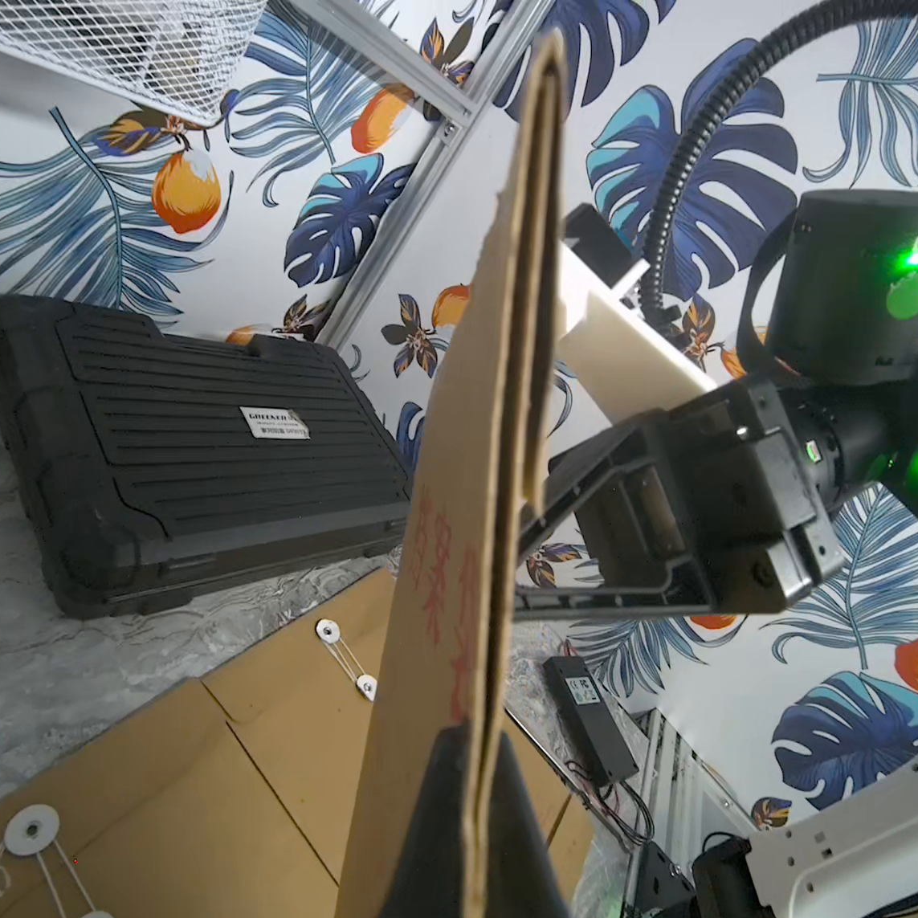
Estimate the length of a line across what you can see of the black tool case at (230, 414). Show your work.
Physical size ~ 36.1 cm
Edge pixels: (17, 470), (354, 383)
Apparent size = sqrt((354 - 17)**2 + (470 - 383)**2) = 348 px
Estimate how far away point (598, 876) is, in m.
0.54
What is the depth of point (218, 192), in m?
0.56
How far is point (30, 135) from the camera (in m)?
0.40
